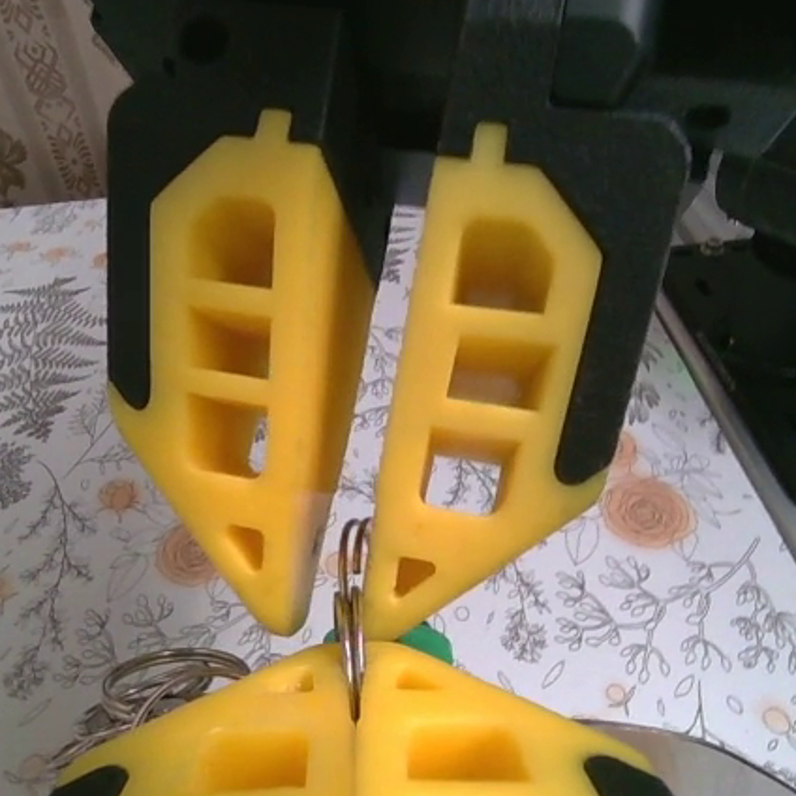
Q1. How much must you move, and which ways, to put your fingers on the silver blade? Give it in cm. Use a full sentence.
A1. The gripper-frame move from the fingertips to the silver blade is 12.8 cm right, 14.9 cm down and 9.3 cm forward.

